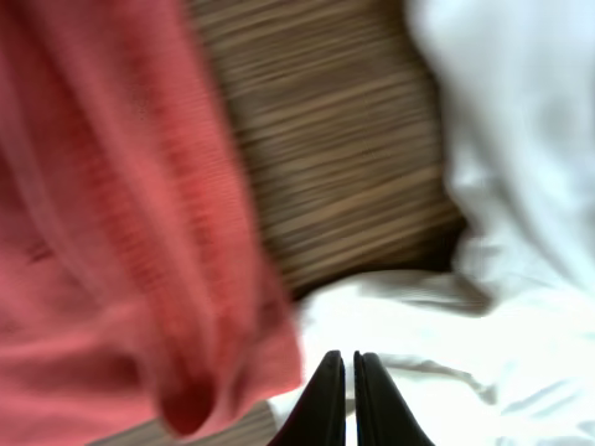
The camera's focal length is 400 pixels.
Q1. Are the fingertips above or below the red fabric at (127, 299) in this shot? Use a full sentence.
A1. The fingertips appear below the red fabric at (127, 299) in the shot.

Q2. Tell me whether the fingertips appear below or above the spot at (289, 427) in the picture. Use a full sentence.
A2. In the picture, the fingertips are above the spot at (289, 427).

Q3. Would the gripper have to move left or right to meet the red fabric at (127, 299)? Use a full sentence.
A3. Relative to the gripper, the red fabric at (127, 299) is on the left.

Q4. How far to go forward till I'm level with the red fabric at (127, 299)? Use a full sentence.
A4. The red fabric at (127, 299) lies ahead of the gripper tips, along the gripper axis, by 0.4 inches.

